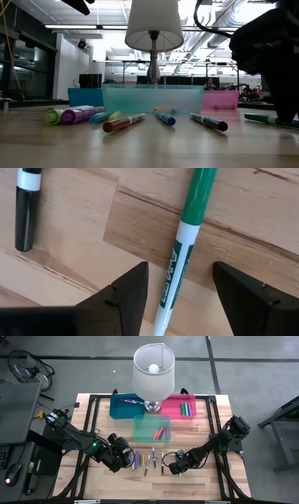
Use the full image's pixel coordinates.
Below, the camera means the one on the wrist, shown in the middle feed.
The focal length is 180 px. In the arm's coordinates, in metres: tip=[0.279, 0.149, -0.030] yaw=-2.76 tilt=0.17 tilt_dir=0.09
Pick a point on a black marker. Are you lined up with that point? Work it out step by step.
Black marker: pixel (27, 191)
Spot straight below the gripper: (184, 267)
Gap right in the image ~ -0.087 m
Gap up in the image ~ 0.046 m
Image right, in the arm's axes = (cos(yaw), sin(yaw)) = (cos(-2.76), sin(-2.76)) = (-0.928, -0.372)
Image up, in the arm's axes = (-sin(yaw), cos(yaw)) = (0.372, -0.928)
Move = gap right * image right + gap up * image up = -0.087 * (-0.928, -0.372) + 0.046 * (0.372, -0.928) = (0.098, -0.010) m
Goal = tip + move = (0.279, 0.149) + (0.098, -0.010) = (0.377, 0.139) m
Distance to move = sqrt(0.098**2 + (-0.010)**2) = 0.099 m
Lined up (within 0.02 m)? 0.099 >= 0.02, so no
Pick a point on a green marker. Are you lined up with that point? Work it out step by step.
Green marker: pixel (196, 204)
Spot straight below the gripper: (184, 267)
Gap right in the image ~ 0.005 m
Gap up in the image ~ 0.040 m
Image right, in the arm's axes = (cos(yaw), sin(yaw)) = (cos(-2.76), sin(-2.76)) = (-0.928, -0.372)
Image up, in the arm's axes = (-sin(yaw), cos(yaw)) = (0.372, -0.928)
Move = gap right * image right + gap up * image up = 0.005 * (-0.928, -0.372) + 0.040 * (0.372, -0.928) = (0.010, -0.039) m
Goal = tip + move = (0.279, 0.149) + (0.010, -0.039) = (0.289, 0.110) m
Distance to move = sqrt(0.010**2 + (-0.039)**2) = 0.040 m
Lined up (within 0.02 m)? 0.040 >= 0.02, so no
